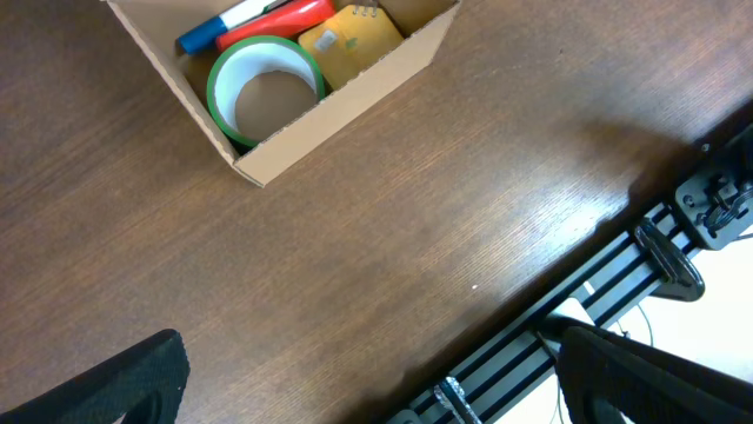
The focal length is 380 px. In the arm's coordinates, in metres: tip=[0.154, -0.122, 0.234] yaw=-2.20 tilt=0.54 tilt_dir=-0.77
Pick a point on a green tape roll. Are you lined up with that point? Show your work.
Green tape roll: at (262, 54)
Spot straight below the gripper: (353, 270)
Error right in the picture ≈ -0.079 m
Error up in the picture ≈ 0.178 m
Picture right, in the arm's axes = (cos(yaw), sin(yaw)) = (cos(-2.20), sin(-2.20)) = (-0.589, -0.808)
Picture up, in the arm's axes = (-sin(yaw), cos(yaw)) = (0.808, -0.589)
Move = error right * picture right + error up * picture up = -0.079 * (-0.589, -0.808) + 0.178 * (0.808, -0.589) = (0.190, -0.041) m
New position = tip + move = (0.154, -0.122) + (0.190, -0.041) = (0.344, -0.163) m
Distance to move = sqrt(0.190^2 + (-0.041)^2) = 0.194 m
Lined up (within 0.02 m)? 0.194 >= 0.02, so no
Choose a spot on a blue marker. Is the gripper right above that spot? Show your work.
Blue marker: at (197, 40)
Spot straight below the gripper: (353, 270)
Error right in the picture ≈ -0.131 m
Error up in the picture ≈ 0.187 m
Picture right, in the arm's axes = (cos(yaw), sin(yaw)) = (cos(-2.20), sin(-2.20)) = (-0.589, -0.808)
Picture up, in the arm's axes = (-sin(yaw), cos(yaw)) = (0.808, -0.589)
Move = error right * picture right + error up * picture up = -0.131 * (-0.589, -0.808) + 0.187 * (0.808, -0.589) = (0.228, -0.004) m
New position = tip + move = (0.154, -0.122) + (0.228, -0.004) = (0.382, -0.126) m
Distance to move = sqrt(0.228^2 + (-0.004)^2) = 0.228 m
Lined up (within 0.02 m)? 0.228 >= 0.02, so no
